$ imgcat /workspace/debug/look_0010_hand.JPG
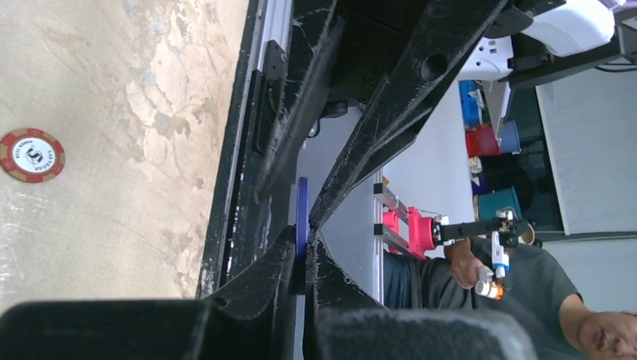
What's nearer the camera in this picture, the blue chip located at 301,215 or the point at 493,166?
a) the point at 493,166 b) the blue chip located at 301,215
b)
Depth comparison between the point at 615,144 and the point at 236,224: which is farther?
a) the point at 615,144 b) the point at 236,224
a)
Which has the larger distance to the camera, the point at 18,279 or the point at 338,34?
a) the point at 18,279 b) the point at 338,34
a)
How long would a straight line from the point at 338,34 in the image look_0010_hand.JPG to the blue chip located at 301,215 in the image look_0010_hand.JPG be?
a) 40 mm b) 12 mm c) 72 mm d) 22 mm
c)
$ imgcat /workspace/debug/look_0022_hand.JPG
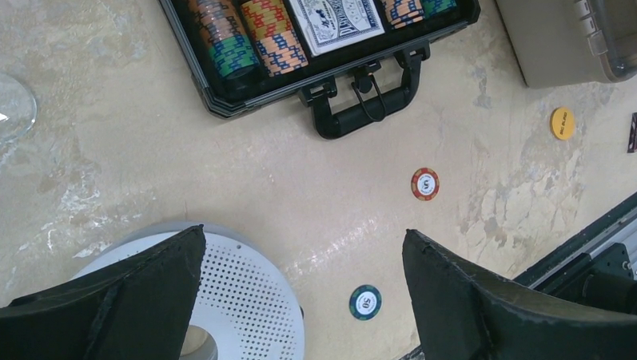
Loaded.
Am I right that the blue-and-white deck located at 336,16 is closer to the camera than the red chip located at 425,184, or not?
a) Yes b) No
a)
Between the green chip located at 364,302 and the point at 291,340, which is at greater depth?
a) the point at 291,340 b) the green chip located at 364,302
b)
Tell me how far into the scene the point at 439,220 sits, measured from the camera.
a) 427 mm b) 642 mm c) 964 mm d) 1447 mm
a)
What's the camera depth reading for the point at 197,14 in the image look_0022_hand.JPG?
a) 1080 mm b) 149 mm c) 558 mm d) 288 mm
d)
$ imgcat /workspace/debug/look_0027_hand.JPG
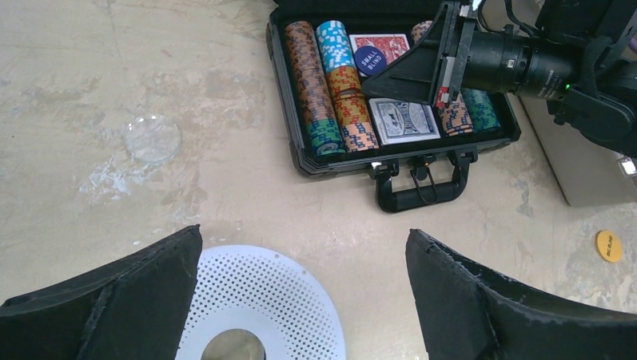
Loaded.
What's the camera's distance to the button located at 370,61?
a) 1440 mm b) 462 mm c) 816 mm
b)
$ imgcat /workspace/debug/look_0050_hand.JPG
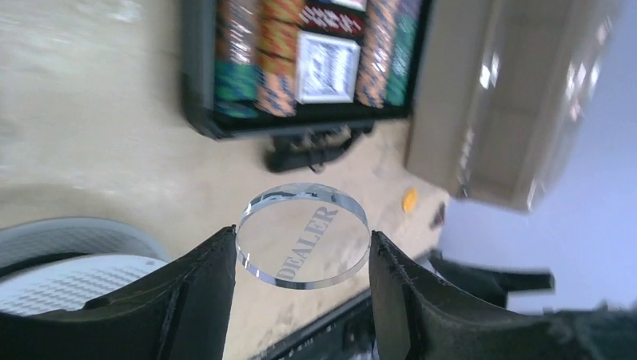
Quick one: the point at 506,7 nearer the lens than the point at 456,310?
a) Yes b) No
b)
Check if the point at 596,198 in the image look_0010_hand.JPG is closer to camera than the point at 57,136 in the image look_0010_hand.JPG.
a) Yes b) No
b)
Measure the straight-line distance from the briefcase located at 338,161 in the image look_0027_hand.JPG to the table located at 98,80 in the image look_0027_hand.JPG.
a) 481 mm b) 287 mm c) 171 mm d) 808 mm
b)
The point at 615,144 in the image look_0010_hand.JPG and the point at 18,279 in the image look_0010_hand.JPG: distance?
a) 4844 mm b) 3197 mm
b)
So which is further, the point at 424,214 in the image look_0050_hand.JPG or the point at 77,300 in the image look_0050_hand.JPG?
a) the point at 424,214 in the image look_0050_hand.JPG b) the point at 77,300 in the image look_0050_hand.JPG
a)
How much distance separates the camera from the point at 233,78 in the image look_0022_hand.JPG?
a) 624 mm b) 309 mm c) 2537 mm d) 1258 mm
b)
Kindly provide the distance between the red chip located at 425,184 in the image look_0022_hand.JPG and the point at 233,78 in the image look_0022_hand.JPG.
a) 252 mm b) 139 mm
a)
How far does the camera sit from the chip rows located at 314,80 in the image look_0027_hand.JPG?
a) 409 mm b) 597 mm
a)
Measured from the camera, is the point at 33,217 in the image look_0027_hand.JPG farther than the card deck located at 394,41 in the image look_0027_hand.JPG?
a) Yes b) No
b)
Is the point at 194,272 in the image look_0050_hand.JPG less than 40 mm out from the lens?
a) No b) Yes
a)
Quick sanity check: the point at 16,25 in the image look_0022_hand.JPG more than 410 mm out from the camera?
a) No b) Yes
a)
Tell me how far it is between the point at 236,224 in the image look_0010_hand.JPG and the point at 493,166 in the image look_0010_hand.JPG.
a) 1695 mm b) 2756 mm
b)
